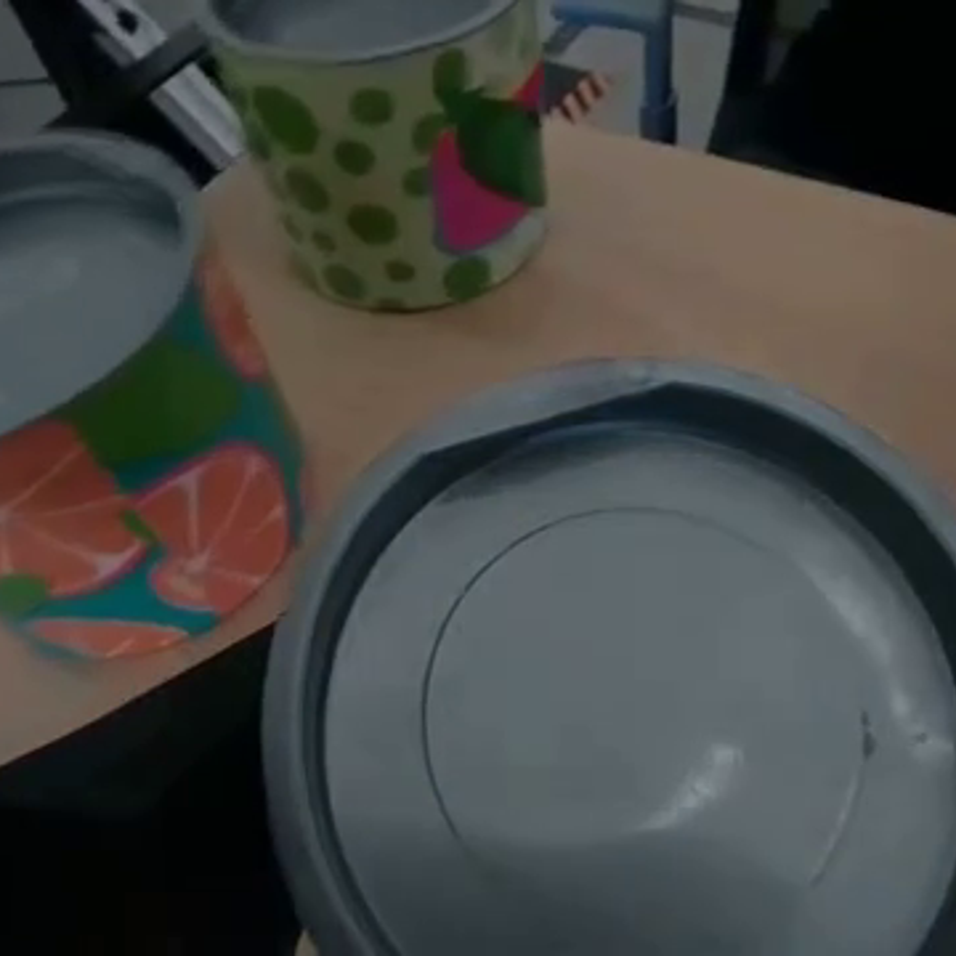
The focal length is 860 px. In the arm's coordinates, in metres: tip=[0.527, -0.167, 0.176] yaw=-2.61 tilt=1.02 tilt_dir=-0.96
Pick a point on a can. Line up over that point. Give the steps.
Can: at (657, 694)
Spot straight below the gripper: (634, 635)
Offset right in the picture: about 0.002 m
Offset up in the picture: about -0.020 m
Picture right, in the arm's axes = (cos(yaw), sin(yaw)) = (cos(-2.61), sin(-2.61)) = (-0.862, -0.507)
Picture up, in the arm's axes = (-sin(yaw), cos(yaw)) = (0.507, -0.862)
Move = offset right * picture right + offset up * picture up = 0.002 * (-0.862, -0.507) + (-0.020) * (0.507, -0.862) = (-0.012, 0.016) m
New position = tip + move = (0.527, -0.167) + (-0.012, 0.016) = (0.515, -0.151) m
Length of the move = sqrt((-0.012)^2 + 0.016^2) = 0.02000 m
Lined up before the move (within 0.02 m)? 0.02000 >= 0.02, so no
